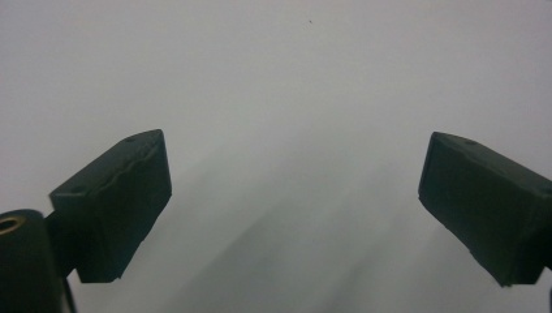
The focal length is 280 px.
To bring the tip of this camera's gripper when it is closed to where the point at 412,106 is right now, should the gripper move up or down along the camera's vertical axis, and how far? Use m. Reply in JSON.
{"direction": "up", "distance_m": 0.025}

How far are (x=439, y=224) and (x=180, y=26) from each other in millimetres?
231

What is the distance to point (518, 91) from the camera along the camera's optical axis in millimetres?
163

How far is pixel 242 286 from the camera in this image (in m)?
0.115

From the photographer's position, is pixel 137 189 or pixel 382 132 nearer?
pixel 137 189

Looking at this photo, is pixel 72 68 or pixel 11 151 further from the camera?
pixel 72 68

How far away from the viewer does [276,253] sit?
12.2 cm

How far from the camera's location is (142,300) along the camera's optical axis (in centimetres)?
11.5

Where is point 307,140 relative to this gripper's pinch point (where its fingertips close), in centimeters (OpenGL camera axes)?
(1.3, 0.4, -4.8)

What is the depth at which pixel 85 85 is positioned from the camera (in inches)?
7.83

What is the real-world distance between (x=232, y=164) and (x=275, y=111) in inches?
1.71

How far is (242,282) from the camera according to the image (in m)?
0.116

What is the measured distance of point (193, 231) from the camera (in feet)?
0.429

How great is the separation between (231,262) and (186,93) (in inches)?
4.54

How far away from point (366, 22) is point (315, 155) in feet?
0.423

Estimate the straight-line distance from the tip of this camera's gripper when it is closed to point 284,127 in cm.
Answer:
5.6

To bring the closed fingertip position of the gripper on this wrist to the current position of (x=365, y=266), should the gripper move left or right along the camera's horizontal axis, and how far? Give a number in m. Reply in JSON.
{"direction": "right", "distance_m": 0.032}

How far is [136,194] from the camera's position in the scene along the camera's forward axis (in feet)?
0.243

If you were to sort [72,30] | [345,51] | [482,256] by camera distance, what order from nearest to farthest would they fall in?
[482,256] < [345,51] < [72,30]

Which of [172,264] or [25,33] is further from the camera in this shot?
[25,33]

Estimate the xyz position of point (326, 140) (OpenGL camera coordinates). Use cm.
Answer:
(2.7, 0.9, -15.4)

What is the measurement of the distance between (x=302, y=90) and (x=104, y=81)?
141 mm

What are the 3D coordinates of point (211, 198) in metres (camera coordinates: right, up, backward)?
(-0.032, -0.021, -0.140)

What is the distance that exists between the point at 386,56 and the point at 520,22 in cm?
10.1

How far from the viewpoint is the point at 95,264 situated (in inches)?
2.55

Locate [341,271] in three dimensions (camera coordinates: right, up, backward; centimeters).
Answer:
(2.7, -4.7, -11.6)

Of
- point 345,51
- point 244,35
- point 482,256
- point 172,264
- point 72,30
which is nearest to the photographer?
point 482,256
